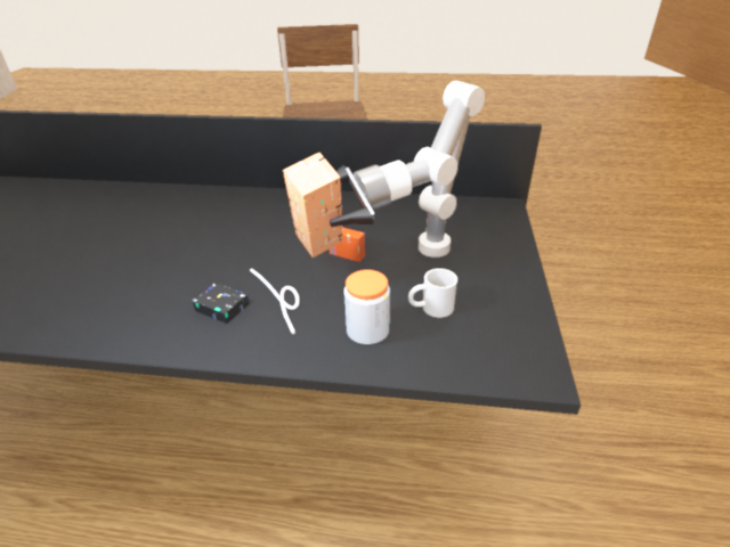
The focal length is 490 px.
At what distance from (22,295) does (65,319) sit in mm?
166

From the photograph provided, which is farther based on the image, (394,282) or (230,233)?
(230,233)

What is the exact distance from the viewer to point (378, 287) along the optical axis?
0.900 meters

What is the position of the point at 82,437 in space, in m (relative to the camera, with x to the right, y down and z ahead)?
(-0.882, 0.512, 1.520)

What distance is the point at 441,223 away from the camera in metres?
1.160

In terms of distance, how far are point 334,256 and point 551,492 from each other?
2.910ft

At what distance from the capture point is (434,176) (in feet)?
3.120

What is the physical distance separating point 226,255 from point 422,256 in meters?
0.492

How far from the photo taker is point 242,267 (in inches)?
46.54

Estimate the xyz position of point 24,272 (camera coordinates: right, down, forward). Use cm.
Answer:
(-82.7, -0.1, 118.0)

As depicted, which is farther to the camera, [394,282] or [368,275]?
[394,282]

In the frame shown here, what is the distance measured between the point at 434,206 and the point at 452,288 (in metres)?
0.231

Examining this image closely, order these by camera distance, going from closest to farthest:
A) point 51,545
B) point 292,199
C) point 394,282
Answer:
point 292,199 < point 394,282 < point 51,545

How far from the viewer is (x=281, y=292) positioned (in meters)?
1.091

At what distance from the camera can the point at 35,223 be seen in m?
1.374

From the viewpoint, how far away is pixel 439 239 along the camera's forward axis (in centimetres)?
118.6

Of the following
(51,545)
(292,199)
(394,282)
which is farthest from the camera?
(51,545)

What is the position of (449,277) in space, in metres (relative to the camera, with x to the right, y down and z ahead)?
(0.179, 0.008, 1.024)

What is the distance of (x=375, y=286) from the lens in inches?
35.56

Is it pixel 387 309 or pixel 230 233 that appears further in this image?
pixel 230 233

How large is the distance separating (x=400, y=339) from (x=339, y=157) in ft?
2.242

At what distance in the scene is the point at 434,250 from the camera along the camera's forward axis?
1.183 meters

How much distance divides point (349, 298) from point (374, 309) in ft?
0.169
